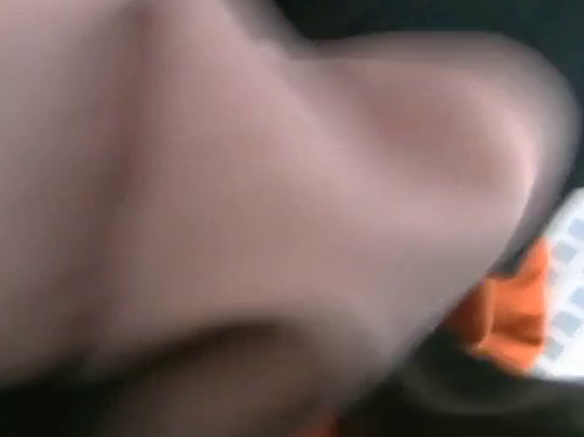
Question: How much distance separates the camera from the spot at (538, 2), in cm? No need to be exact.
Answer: 12 centimeters

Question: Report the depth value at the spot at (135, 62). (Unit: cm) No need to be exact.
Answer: 8 centimeters

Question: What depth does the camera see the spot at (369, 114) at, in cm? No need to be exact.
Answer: 10 centimeters

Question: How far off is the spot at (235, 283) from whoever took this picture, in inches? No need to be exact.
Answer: 3 inches

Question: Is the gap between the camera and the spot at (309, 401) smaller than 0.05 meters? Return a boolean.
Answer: false

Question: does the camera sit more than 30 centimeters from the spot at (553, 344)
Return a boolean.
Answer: true

